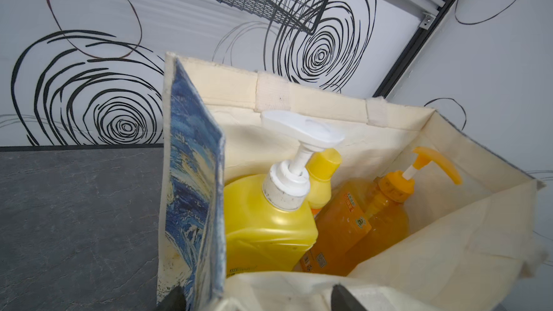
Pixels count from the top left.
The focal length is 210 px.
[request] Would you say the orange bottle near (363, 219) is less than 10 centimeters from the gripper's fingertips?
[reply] Nope.
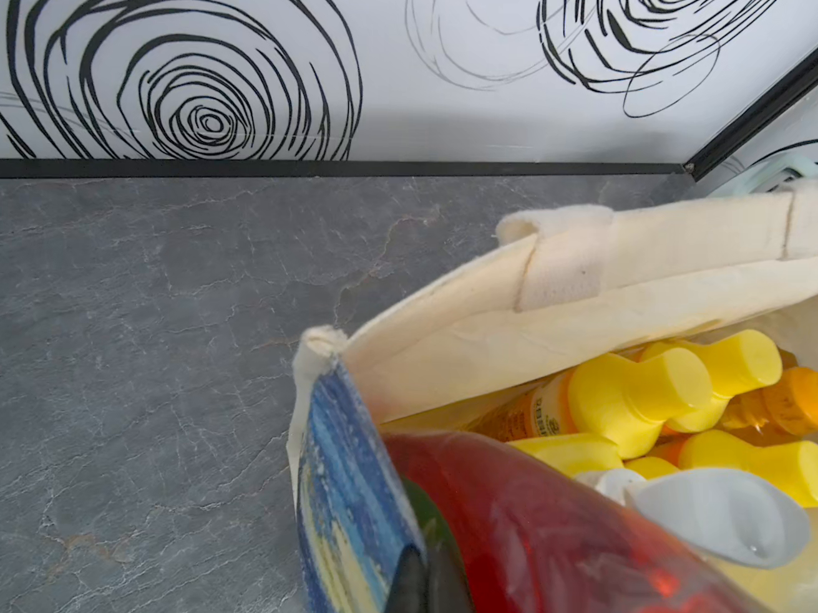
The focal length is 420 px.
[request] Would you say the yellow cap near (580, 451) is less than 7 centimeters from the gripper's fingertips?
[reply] Nope.
